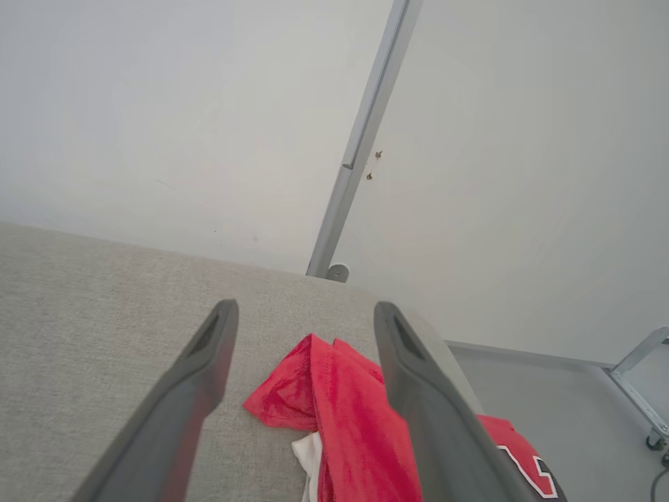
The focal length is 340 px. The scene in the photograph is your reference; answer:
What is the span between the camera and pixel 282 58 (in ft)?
1.380

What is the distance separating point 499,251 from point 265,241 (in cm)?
47.0

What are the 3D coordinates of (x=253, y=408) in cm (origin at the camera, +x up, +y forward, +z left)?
(-11.5, 24.7, 5.9)

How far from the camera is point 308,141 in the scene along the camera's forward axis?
490 millimetres

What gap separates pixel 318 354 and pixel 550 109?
563mm

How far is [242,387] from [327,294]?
17.5 centimetres

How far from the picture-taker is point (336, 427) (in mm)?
234

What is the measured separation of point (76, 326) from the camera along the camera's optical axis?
0.819ft

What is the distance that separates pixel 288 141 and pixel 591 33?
0.475m

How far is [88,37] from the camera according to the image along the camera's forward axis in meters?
0.366

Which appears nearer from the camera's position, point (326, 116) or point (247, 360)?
point (247, 360)

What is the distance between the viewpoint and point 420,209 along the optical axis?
0.640 metres

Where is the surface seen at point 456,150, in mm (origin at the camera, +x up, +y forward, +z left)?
(164, 587, -199)

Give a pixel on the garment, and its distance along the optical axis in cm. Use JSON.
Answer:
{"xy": [335, 397], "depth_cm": 25.3}

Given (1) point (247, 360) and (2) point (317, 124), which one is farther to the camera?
(2) point (317, 124)

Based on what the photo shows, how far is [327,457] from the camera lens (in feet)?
0.702

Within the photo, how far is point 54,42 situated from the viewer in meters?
0.360

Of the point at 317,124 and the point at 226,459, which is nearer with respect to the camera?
the point at 226,459
